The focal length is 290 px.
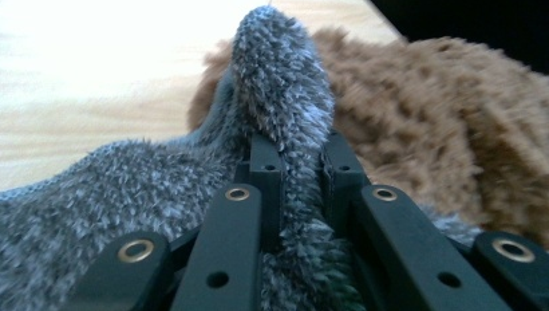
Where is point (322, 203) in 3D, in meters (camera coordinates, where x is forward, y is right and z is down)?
(0.090, 0.015, 0.015)

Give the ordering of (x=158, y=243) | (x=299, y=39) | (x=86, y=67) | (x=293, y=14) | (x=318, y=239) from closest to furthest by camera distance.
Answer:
(x=158, y=243) → (x=318, y=239) → (x=299, y=39) → (x=86, y=67) → (x=293, y=14)

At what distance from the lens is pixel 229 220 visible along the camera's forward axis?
67 mm

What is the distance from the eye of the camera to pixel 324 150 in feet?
0.316

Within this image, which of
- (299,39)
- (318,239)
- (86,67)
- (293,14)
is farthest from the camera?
(293,14)

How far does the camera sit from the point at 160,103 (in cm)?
20.2

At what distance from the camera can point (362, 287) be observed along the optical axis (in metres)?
0.070

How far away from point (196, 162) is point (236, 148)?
1.9 cm

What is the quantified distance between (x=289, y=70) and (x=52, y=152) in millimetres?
136

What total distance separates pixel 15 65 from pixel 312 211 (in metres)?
0.197

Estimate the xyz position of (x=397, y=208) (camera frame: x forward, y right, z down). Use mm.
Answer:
(70, 30, 13)

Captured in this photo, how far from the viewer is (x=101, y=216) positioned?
0.099 m

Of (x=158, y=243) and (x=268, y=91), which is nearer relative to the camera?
(x=158, y=243)

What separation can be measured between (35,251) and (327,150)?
0.319ft

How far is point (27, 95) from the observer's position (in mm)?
164

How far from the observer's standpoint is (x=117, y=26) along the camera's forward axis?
22.4cm

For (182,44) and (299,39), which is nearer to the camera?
(299,39)

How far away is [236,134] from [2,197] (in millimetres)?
97

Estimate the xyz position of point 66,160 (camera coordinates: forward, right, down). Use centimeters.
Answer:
(15.5, -11.1, 0.2)

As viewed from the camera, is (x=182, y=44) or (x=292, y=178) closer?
(x=292, y=178)

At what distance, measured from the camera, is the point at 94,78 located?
190 mm

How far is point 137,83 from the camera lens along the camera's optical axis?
0.664 ft
